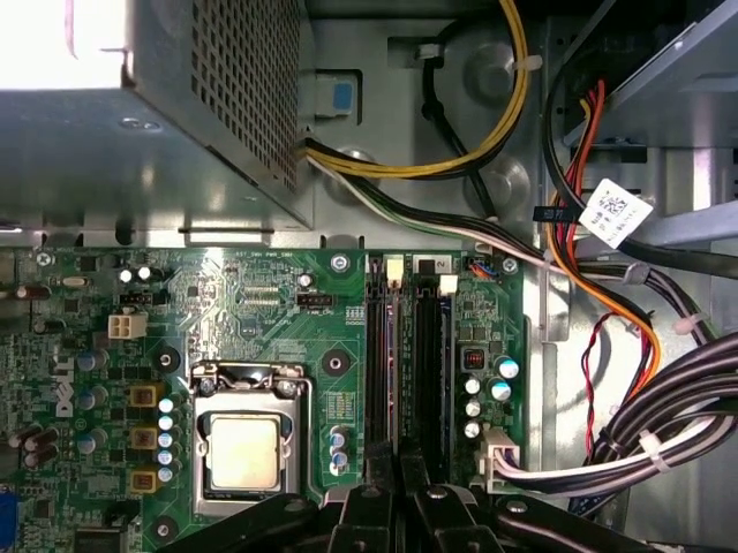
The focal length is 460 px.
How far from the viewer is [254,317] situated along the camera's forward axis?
19.9 centimetres

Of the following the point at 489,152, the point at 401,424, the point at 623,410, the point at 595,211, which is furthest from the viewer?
the point at 401,424

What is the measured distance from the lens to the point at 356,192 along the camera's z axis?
0.624ft

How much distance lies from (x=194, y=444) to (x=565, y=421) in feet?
0.534

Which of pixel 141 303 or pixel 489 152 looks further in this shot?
pixel 141 303

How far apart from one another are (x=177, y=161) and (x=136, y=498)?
0.172 meters

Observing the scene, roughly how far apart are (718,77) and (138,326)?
22.5 centimetres

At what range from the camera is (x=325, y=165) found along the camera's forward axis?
0.186m

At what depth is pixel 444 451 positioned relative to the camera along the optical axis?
186 millimetres

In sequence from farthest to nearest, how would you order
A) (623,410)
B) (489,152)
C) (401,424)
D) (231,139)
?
(401,424)
(489,152)
(623,410)
(231,139)

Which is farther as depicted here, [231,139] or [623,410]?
[623,410]

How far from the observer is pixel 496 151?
16.9cm

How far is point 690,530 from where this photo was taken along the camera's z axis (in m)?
0.208

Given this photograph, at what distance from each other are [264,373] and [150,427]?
5.3cm

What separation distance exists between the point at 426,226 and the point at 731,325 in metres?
0.151

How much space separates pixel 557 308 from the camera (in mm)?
200

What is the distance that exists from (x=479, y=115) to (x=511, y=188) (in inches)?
1.42

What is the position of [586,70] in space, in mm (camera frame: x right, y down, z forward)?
(73, -70, 150)

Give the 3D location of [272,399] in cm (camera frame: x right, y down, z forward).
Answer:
(-4.0, 5.0, 19.3)

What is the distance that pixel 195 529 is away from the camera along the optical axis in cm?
19.8

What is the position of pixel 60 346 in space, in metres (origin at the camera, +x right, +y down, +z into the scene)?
(-0.136, 0.029, 0.202)

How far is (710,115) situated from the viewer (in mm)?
163
